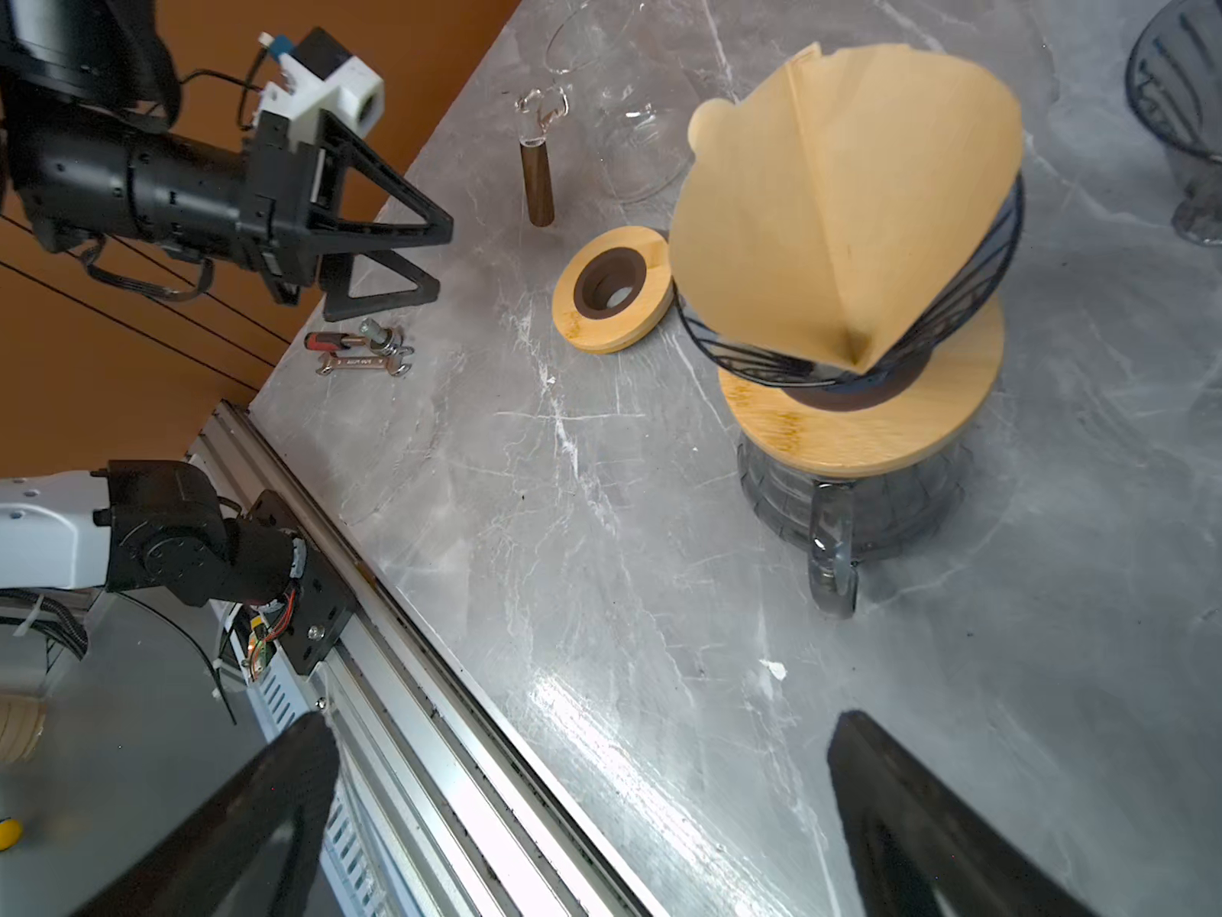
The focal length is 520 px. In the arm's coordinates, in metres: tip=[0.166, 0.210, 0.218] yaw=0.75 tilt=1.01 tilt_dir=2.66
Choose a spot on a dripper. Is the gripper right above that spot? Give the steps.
Dripper: pixel (738, 354)
Going straight down, the gripper lands at: (776, 723)
Offset right in the picture ≈ 0.033 m (measured parallel to the ground, though from here the point appears left of the landing spot)
Offset up in the picture ≈ 0.088 m
Picture right, in the arm's axes = (cos(yaw), sin(yaw)) = (cos(0.75), sin(0.75)) = (0.732, 0.682)
Picture up, in the arm's axes = (-sin(yaw), cos(yaw)) = (-0.682, 0.732)
Move = offset right * picture right + offset up * picture up = 0.033 * (0.732, 0.682) + 0.088 * (-0.682, 0.732) = (-0.036, 0.087) m
Goal = tip + move = (0.166, 0.210) + (-0.036, 0.087) = (0.130, 0.297) m
Length of the move = sqrt((-0.036)^2 + 0.087^2) = 0.094 m
Lined up (within 0.02 m)? 0.094 >= 0.02, so no
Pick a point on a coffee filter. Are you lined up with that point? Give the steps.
Coffee filter: pixel (849, 199)
Going straight down, the gripper lands at: (776, 723)
Offset right in the picture ≈ 0.073 m
Offset up in the picture ≈ 0.148 m
Picture right, in the arm's axes = (cos(yaw), sin(yaw)) = (cos(0.75), sin(0.75)) = (0.732, 0.682)
Picture up, in the arm's axes = (-sin(yaw), cos(yaw)) = (-0.682, 0.732)
Move = offset right * picture right + offset up * picture up = 0.073 * (0.732, 0.682) + 0.148 * (-0.682, 0.732) = (-0.048, 0.158) m
Goal = tip + move = (0.166, 0.210) + (-0.048, 0.158) = (0.118, 0.368) m
Length of the move = sqrt((-0.048)^2 + 0.158^2) = 0.165 m
Lined up (within 0.02 m)? 0.165 >= 0.02, so no
